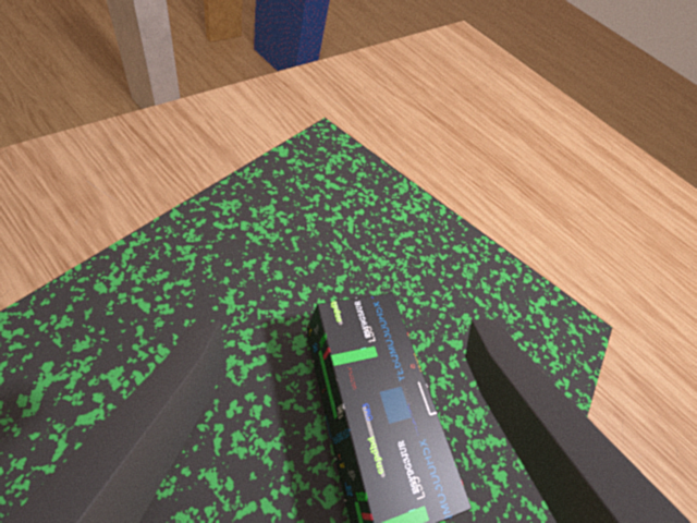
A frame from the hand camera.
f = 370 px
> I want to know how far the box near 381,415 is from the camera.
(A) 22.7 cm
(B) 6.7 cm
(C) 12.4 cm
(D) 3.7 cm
A
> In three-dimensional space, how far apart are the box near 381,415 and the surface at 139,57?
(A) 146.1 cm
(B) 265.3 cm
A
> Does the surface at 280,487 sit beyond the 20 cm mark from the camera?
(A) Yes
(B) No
A
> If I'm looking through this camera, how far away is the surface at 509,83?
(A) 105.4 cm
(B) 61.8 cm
B
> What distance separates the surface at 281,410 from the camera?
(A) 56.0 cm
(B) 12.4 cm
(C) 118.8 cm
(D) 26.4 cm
D
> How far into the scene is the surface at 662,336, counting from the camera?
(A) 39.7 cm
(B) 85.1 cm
A
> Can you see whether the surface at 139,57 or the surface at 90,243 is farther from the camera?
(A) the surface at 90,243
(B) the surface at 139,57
B
